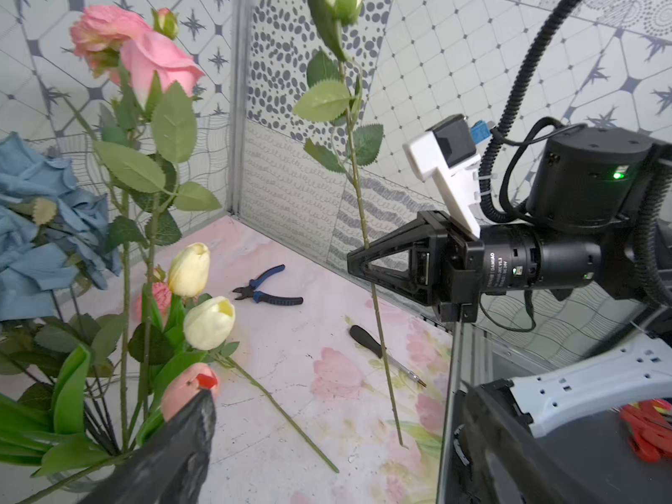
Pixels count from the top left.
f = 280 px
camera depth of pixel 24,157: 0.200 meters
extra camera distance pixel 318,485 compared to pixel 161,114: 0.191 meters
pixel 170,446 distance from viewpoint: 0.073 meters
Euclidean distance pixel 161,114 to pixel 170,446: 0.229 meters
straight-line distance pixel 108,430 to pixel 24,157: 0.233 meters
